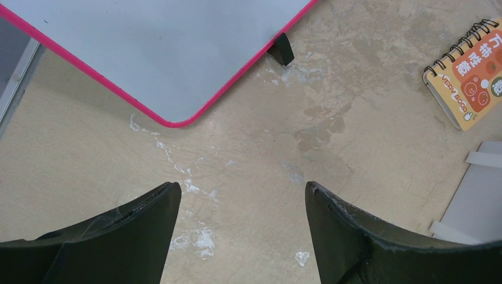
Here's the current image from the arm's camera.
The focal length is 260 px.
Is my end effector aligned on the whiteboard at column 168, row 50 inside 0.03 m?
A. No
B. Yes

A

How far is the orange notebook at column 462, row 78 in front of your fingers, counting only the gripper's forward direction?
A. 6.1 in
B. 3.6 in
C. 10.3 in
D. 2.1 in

A

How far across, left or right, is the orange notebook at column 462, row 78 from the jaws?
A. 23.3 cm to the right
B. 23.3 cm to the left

A

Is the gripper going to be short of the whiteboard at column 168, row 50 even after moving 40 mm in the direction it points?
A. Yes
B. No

A

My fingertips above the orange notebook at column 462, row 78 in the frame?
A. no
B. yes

A

